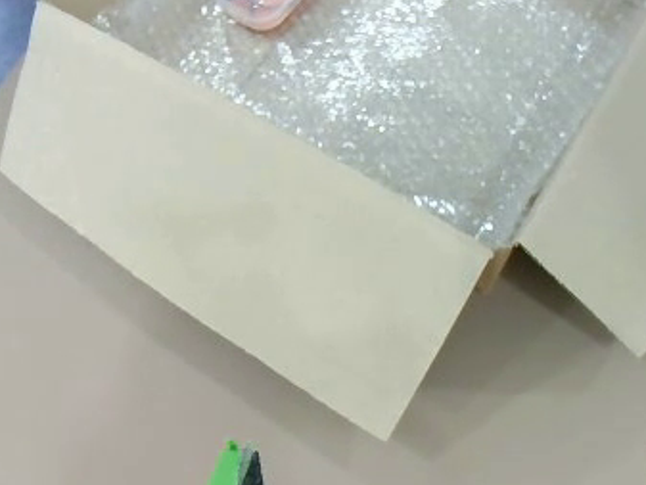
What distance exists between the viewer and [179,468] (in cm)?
42.9

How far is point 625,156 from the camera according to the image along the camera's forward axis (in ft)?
1.130

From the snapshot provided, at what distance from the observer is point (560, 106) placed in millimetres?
436

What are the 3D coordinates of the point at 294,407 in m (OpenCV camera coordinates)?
(-0.019, 0.103, 0.429)

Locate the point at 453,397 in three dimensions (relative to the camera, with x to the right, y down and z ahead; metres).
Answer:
(0.079, 0.096, 0.415)

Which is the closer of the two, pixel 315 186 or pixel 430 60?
pixel 315 186

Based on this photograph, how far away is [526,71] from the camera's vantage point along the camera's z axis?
451 millimetres

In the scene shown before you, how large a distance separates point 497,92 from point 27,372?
1.250ft

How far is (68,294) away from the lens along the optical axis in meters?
0.474

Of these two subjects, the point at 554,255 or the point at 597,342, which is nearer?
the point at 554,255

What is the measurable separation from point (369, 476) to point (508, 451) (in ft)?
0.287

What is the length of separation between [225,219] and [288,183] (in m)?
0.048

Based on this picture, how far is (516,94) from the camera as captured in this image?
44.8 centimetres

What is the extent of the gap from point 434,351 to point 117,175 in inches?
8.73

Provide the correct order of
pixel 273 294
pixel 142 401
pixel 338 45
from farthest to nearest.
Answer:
pixel 338 45 > pixel 142 401 > pixel 273 294

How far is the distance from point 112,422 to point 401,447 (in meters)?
0.194

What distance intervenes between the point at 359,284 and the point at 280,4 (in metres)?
0.232

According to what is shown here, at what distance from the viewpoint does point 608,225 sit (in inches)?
13.49

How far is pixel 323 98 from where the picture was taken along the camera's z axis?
1.541 feet

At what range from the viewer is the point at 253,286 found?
1.299 ft

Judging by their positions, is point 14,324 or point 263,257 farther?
point 14,324

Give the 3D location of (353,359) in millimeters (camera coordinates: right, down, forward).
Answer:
(16, 64, 378)

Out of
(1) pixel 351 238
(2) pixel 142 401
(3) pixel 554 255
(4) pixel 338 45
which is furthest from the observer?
(4) pixel 338 45
